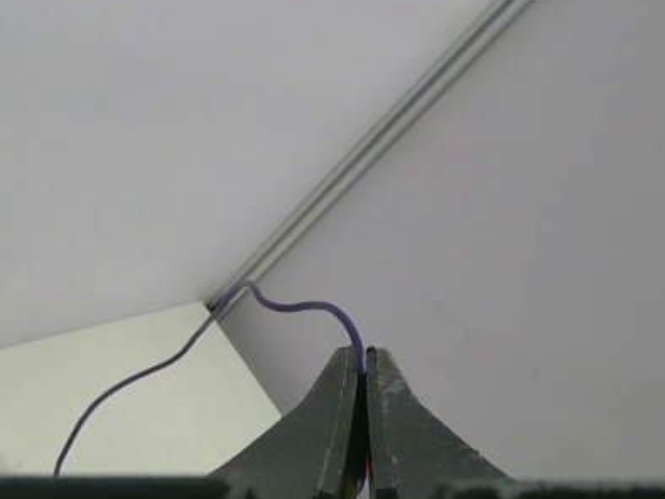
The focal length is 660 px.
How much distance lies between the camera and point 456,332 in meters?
0.89

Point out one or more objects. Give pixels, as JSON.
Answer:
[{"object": "purple cable", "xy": [302, 305]}]

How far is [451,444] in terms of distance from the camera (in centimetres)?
8.7

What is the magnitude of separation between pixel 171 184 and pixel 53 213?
0.420 ft

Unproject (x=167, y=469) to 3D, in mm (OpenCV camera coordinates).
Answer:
(-193, 260, 777)

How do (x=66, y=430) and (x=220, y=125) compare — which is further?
(x=66, y=430)

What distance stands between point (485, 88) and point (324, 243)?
1.038 feet

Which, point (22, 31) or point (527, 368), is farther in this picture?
point (527, 368)

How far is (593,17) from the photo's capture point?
76.7 cm

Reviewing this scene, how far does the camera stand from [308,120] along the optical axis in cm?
76.4

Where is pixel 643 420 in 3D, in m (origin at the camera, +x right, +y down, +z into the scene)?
(0.377, 0.207, 0.770)

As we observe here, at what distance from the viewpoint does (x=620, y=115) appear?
759 millimetres

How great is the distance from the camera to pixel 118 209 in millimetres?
668

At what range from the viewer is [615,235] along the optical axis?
0.77 m

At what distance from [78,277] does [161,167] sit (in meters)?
0.17

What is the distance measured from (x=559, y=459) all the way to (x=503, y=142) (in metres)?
0.41

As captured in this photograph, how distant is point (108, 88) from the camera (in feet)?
1.69
